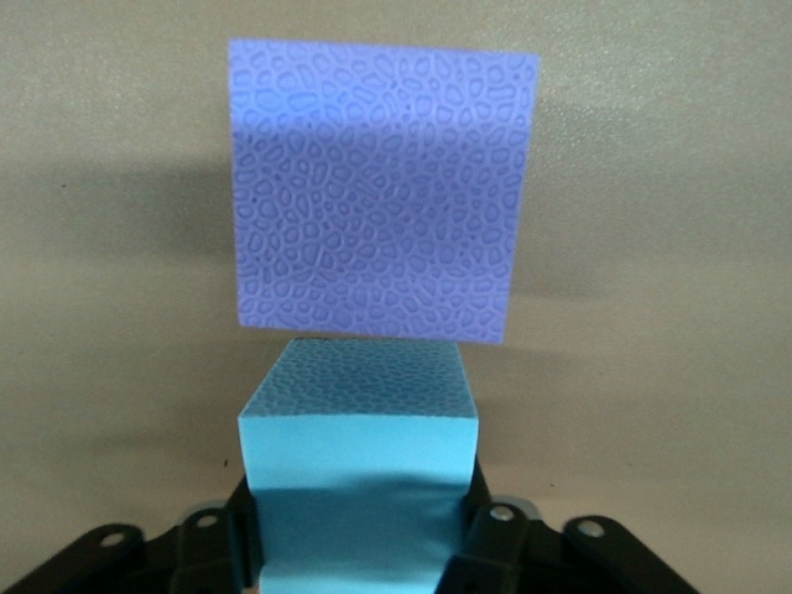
the blue block at (359, 430) distance from the purple block at (380, 155): 6.5 cm.
grip width for the purple block at (380, 155): 5.6 cm.
the blue block at (359, 430)/the purple block at (380, 155) farther from lens: The blue block.
